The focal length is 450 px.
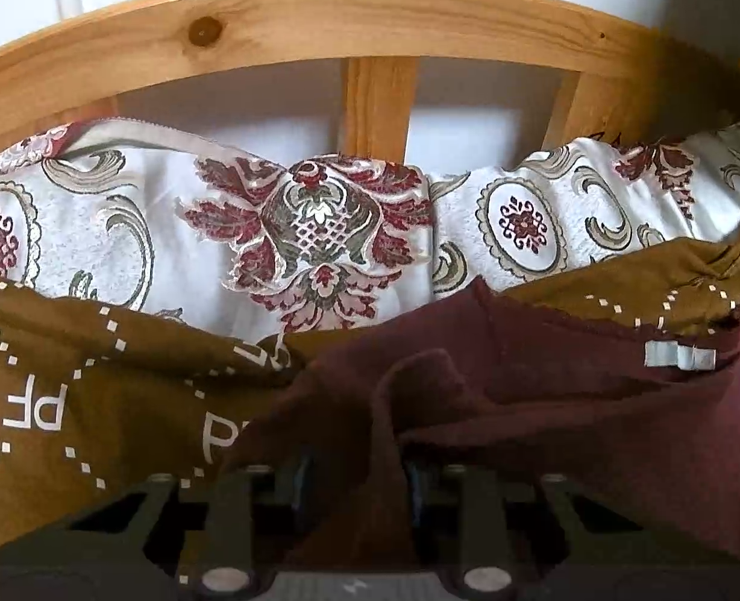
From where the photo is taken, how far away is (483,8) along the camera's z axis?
242mm

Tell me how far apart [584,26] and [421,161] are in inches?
7.04

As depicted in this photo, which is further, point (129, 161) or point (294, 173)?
point (294, 173)

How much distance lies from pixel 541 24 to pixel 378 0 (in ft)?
0.40

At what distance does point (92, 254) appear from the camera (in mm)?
200

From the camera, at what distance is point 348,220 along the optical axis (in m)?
0.27

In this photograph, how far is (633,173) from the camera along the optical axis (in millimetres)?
318

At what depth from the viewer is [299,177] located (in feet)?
0.89

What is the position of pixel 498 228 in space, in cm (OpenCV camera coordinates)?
(8.4, -4.9, 28.5)

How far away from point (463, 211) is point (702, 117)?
0.34m

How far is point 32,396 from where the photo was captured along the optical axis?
0.16 metres

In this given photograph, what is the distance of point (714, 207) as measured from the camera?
280 mm

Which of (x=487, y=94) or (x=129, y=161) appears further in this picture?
(x=487, y=94)

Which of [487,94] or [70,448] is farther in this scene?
[487,94]

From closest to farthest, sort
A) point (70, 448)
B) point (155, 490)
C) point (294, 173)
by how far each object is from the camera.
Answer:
point (155, 490) → point (70, 448) → point (294, 173)

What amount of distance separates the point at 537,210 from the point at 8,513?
353 mm

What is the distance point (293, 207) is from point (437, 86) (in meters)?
0.15

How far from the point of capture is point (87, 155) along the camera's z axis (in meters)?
0.21

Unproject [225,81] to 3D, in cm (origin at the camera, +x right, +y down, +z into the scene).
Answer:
(-9.3, -14.5, 25.8)

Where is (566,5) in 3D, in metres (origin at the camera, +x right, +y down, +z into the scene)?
(0.145, -0.222, 0.255)

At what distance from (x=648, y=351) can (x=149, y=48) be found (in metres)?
0.31

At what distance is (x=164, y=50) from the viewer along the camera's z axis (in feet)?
0.68

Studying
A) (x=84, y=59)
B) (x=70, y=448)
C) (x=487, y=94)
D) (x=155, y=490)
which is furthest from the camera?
(x=487, y=94)
